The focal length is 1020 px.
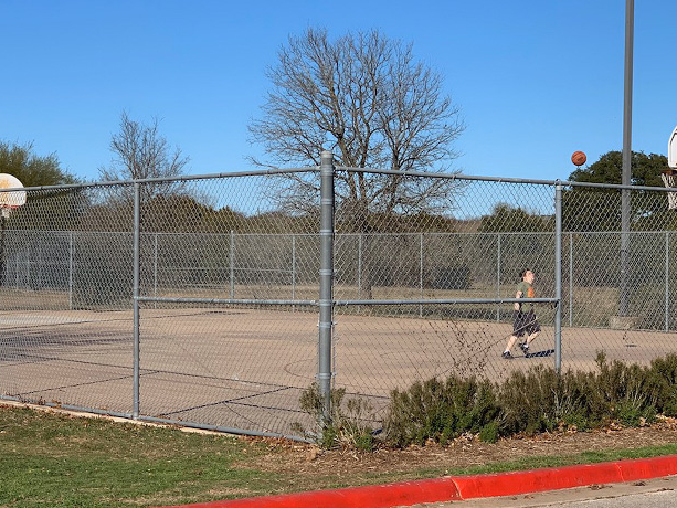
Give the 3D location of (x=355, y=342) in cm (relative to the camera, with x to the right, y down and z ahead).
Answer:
(31, 168, 1938)

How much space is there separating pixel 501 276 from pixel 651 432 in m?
14.2

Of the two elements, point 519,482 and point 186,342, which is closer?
point 519,482

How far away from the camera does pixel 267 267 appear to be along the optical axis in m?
25.7

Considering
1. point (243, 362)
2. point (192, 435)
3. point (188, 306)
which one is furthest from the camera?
point (188, 306)

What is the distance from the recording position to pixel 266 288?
26.1 meters

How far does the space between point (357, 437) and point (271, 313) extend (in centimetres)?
1944

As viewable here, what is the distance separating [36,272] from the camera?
1046 inches

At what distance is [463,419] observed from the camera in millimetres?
8626

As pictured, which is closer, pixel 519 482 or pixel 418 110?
pixel 519 482

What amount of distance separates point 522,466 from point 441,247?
1584cm

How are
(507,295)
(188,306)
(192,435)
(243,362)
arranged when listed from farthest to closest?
1. (188,306)
2. (507,295)
3. (243,362)
4. (192,435)

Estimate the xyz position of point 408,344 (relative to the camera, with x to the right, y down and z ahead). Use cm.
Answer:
(129, 167, 1899)

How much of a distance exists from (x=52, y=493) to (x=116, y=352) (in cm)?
997

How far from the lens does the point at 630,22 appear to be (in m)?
21.1

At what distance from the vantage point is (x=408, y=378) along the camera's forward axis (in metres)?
13.8

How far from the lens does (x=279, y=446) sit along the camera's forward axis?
28.1ft

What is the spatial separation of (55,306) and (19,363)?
11.6 meters

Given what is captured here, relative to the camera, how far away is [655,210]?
22.8 meters

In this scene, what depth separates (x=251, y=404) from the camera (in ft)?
36.1

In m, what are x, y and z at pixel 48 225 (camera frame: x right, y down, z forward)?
(-7.89, -0.77, 27.78)

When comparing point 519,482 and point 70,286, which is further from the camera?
point 70,286

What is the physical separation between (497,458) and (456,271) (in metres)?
13.8
